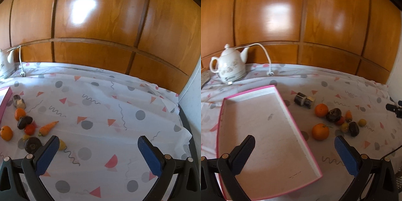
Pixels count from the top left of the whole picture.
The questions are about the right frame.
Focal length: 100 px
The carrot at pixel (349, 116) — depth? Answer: approximately 279 millimetres
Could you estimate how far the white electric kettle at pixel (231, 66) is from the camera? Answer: approximately 328 millimetres
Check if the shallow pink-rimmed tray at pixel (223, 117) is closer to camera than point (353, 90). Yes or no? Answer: yes
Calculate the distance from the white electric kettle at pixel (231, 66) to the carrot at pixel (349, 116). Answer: approximately 520 millimetres
